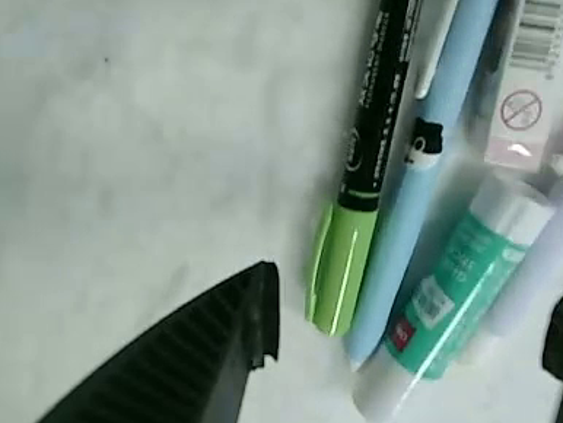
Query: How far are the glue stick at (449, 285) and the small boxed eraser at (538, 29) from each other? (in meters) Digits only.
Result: 0.073
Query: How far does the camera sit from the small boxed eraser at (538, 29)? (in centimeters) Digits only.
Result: 16.9
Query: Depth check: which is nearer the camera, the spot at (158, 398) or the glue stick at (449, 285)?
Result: spot at (158, 398)
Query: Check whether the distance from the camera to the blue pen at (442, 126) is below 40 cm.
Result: yep
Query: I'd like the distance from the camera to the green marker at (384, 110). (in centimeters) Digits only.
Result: 17.4
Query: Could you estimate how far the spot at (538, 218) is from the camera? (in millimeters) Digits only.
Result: 181
